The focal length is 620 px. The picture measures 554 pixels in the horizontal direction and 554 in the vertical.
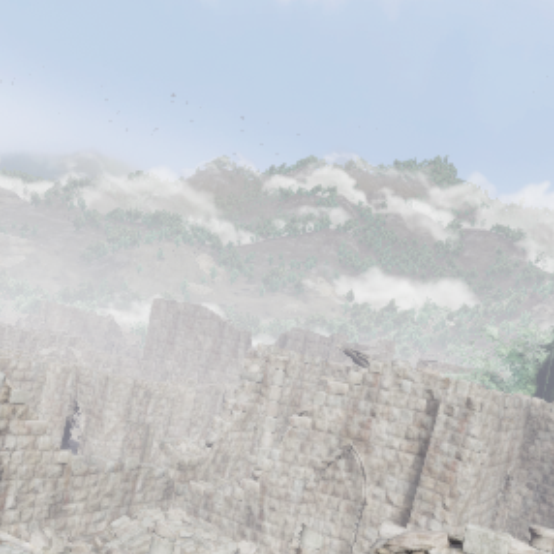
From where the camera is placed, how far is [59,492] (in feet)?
56.4

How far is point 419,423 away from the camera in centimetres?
1794

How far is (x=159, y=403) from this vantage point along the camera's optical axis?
3335 centimetres

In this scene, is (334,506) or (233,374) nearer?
(334,506)

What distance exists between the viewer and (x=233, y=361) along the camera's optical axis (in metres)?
52.5

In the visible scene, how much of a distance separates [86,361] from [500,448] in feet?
129

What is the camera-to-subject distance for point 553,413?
2521cm

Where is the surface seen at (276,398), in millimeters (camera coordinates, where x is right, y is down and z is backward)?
(-45, 5350, -25685)

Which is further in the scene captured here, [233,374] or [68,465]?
[233,374]

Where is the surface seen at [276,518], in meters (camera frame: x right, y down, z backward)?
(-0.03, 8.10, -19.42)

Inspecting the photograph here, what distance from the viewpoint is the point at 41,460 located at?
16614 mm

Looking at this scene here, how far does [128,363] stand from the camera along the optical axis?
56104 millimetres

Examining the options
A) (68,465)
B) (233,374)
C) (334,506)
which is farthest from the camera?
(233,374)

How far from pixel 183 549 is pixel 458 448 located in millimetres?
8561

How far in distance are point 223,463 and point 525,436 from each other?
41.2ft

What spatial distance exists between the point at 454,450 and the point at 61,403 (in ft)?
61.0

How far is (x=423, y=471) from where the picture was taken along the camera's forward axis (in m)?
17.1

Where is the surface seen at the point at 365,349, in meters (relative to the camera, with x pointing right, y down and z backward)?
(7.98, 7.16, -56.01)

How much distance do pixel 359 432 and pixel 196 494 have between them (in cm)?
677

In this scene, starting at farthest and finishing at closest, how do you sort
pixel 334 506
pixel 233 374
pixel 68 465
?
pixel 233 374, pixel 334 506, pixel 68 465

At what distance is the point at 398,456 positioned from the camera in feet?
59.2

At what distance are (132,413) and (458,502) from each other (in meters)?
20.0

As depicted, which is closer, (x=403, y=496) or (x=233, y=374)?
(x=403, y=496)
